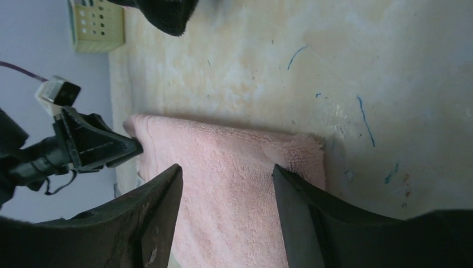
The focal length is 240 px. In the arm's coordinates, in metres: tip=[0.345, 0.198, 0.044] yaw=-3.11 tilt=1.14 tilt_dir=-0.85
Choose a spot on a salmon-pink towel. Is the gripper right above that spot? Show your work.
Salmon-pink towel: at (228, 234)
Where the gripper would land: (253, 165)
Offset right in the picture ≈ -0.030 m
Offset up in the picture ≈ -0.061 m
Picture right, in the arm's axes = (cos(yaw), sin(yaw)) = (cos(-3.11), sin(-3.11)) = (-1.000, -0.032)
Picture up, in the arm's axes = (-sin(yaw), cos(yaw)) = (0.032, -1.000)
Move = offset right × picture right + offset up × picture up = -0.030 × (-1.000, -0.032) + (-0.061) × (0.032, -1.000) = (0.028, 0.062) m
New position = tip + move = (0.345, 0.198) + (0.028, 0.062) = (0.373, 0.260) m
Distance to move = √(0.028² + 0.062²) = 0.068 m
Lined up (within 0.02 m)? 0.068 ≥ 0.02, so no
